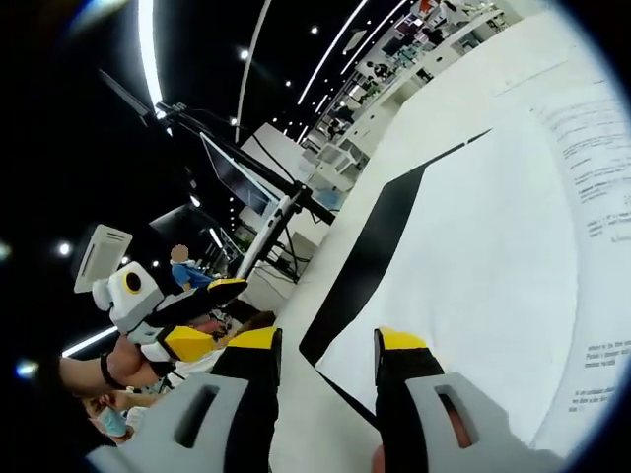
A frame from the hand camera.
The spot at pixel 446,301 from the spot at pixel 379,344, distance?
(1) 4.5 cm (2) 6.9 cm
(2) 6.9 cm
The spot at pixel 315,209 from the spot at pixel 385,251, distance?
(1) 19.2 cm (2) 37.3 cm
(2) 37.3 cm
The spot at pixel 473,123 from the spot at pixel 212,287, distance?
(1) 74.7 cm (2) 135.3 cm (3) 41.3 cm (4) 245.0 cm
(3) 41.3 cm
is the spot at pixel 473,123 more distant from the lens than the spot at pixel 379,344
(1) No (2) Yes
(2) Yes
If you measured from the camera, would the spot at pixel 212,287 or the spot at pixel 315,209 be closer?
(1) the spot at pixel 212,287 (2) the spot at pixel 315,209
(1) the spot at pixel 212,287
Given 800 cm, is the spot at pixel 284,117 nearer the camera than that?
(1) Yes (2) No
(1) Yes
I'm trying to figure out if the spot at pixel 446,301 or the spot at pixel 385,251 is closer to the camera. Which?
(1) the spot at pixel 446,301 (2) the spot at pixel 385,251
(1) the spot at pixel 446,301
